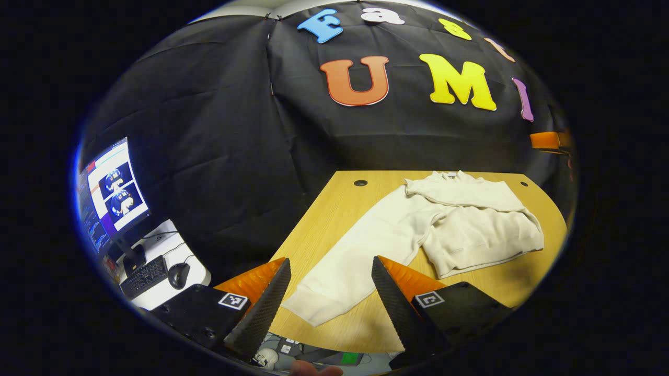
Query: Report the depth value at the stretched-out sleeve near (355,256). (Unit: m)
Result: 0.308m
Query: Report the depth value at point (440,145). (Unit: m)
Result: 0.586m
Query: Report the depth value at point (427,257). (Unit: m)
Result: 0.274m
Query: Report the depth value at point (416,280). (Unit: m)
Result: 0.091m
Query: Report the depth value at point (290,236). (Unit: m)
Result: 0.397m
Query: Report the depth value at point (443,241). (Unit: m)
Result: 0.272m
